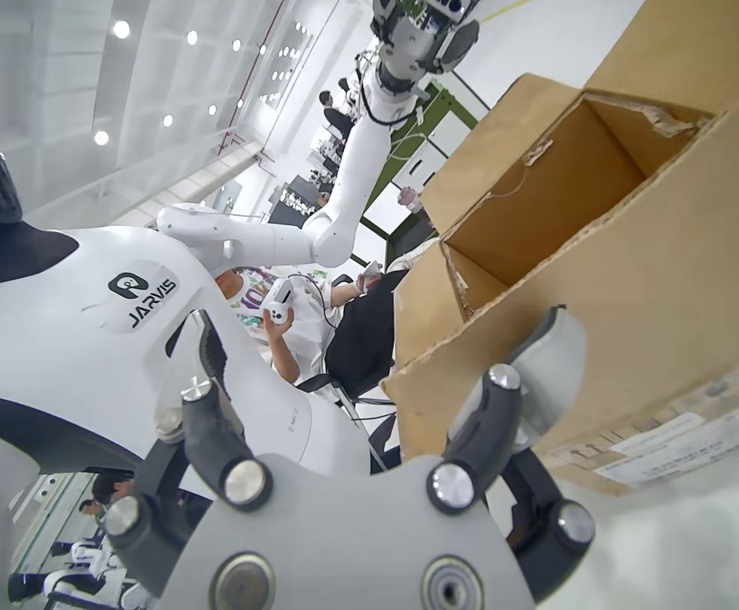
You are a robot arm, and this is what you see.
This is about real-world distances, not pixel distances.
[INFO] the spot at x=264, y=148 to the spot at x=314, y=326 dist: 648 cm
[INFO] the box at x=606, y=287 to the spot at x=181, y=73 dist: 619 cm
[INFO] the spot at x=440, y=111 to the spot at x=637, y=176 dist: 62 cm
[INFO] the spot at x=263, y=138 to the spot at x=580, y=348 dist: 732 cm
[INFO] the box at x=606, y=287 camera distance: 9 cm
